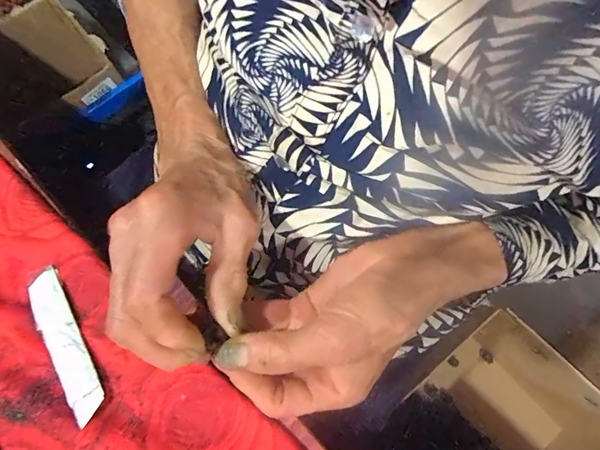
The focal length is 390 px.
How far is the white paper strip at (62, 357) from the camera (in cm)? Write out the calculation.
Edge pixels: (37, 275), (93, 415)
Real span: about 9.5 cm
Span in the image = sqrt((93 - 37)^2 + (415 - 275)^2) = 151 px
Depth = focal length * real span / span in the image = 390 * 9.5 / 151 = 24.5 cm
